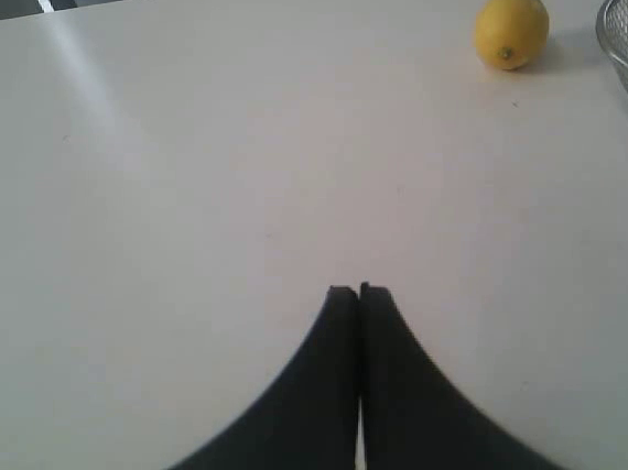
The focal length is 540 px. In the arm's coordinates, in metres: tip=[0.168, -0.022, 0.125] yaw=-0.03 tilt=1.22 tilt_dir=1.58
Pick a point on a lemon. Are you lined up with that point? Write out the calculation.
Lemon: pixel (512, 21)
Going straight down, the gripper lands: below the picture
Error right in the picture ≈ 0.111 m
Error up in the picture ≈ 0.310 m
Picture right, in the arm's axes = (cos(yaw), sin(yaw)) = (cos(-0.03), sin(-0.03)) = (1.000, -0.030)
Picture up, in the arm's axes = (-sin(yaw), cos(yaw)) = (0.030, 1.000)
Move = error right × picture right + error up × picture up = 0.111 × (1.000, -0.030) + 0.310 × (0.030, 1.000) = (0.120, 0.307) m
Goal = tip + move = (0.168, -0.022) + (0.120, 0.307) = (0.288, 0.285) m
Distance to move = √(0.120² + 0.307²) = 0.330 m
Lined up (within 0.02 m)? 0.330 ≥ 0.02, so no
